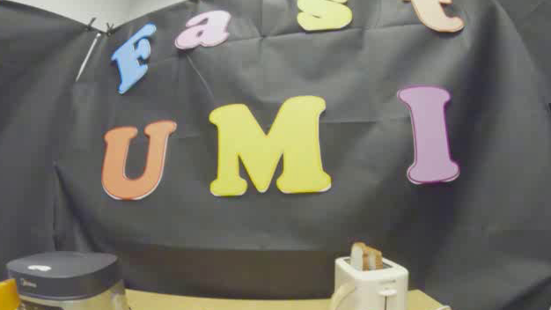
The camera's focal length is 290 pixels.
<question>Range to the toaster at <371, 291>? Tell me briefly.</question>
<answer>439 mm.</answer>
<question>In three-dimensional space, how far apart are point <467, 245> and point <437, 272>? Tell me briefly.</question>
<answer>About 124 mm.</answer>
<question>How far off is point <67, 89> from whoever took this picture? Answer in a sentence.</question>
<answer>I'd say 1016 mm.</answer>
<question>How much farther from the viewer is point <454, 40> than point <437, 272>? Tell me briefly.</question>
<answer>Roughly 120 mm.</answer>
